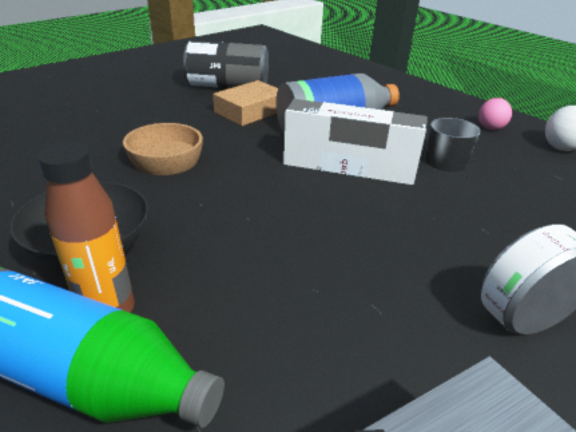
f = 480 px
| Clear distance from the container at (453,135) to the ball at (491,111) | 4 inches |
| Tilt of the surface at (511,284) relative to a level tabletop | 70° |
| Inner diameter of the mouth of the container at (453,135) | 2 inches |
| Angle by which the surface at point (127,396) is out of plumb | 22° |
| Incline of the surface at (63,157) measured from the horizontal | 1° |
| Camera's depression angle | 34° |
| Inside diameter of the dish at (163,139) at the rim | 3 inches |
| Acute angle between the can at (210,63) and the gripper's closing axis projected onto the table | 7° |
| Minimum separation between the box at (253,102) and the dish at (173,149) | 3 inches |
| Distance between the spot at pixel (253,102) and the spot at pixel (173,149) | 6 inches |
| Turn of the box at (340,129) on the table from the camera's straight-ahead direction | 77° |
